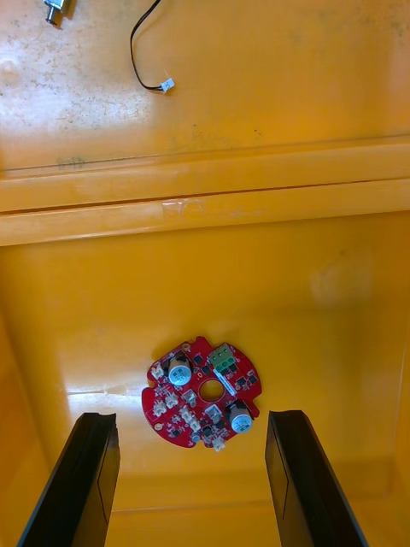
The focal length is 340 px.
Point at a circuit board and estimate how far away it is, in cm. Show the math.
Position in the image: (202, 404)
Edges: (154, 429), (251, 362)
Apparent size = sqrt((251 - 154)**2 + (429 - 362)**2) = 118 px
Actual size ~ 9.0 cm
Depth = focal length * actual size / apparent size = 340 * 9.0 / 118 = 25.9 cm
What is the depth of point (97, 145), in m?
0.211
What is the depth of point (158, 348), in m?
0.255
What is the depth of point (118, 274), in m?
0.237
